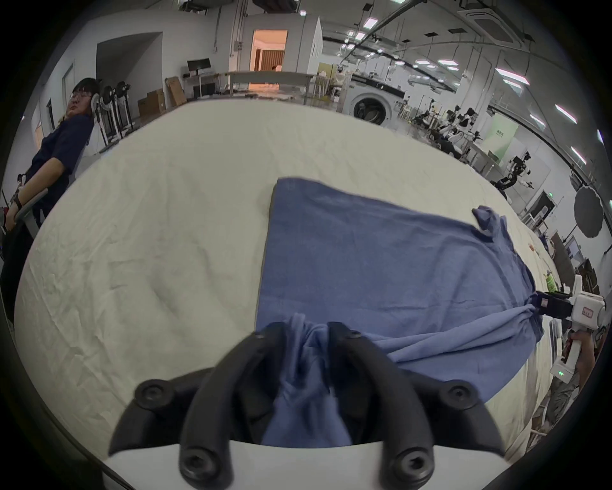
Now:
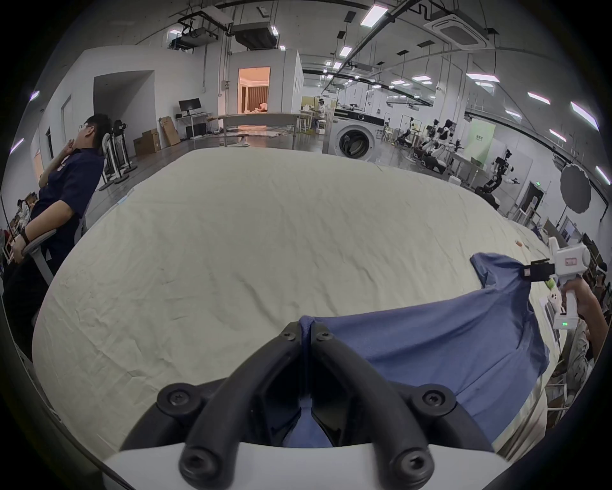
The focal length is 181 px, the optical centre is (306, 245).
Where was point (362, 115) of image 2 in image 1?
[382, 84]
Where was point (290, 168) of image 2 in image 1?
[292, 119]
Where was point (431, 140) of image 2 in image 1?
[450, 124]
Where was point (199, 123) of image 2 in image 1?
[207, 84]
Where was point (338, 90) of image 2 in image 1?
[359, 62]
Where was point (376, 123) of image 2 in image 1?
[395, 94]
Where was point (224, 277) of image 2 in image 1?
[176, 235]
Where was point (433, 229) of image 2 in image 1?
[454, 208]
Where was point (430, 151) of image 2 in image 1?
[447, 135]
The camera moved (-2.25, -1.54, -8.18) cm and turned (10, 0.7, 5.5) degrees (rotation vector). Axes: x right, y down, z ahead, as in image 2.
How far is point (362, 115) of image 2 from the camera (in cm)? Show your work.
In image 1: (382, 84)
Lens distortion: too large to triangulate
Depth by eye ≈ 151.0 cm
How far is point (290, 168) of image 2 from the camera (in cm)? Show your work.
In image 1: (292, 119)
Lens distortion: too large to triangulate
Depth by eye ≈ 59.7 cm
